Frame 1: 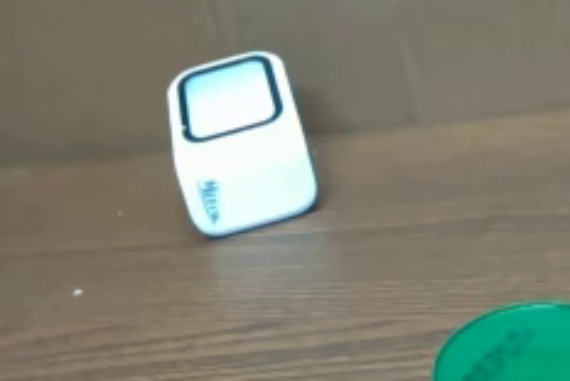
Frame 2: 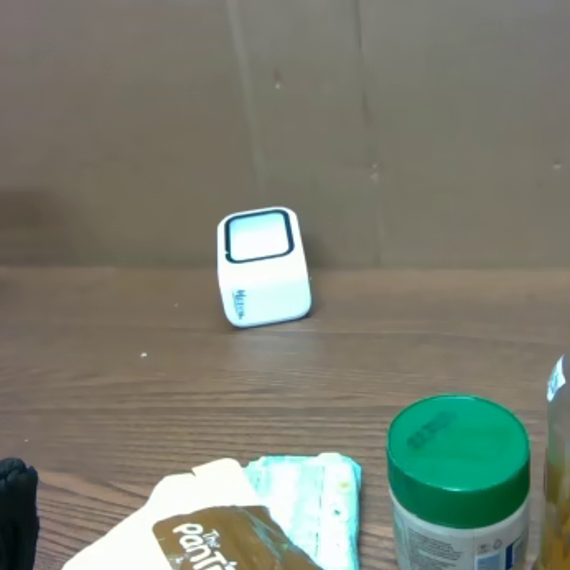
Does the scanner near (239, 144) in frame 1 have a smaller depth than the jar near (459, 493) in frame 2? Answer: No
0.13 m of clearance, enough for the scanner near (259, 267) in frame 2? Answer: Yes
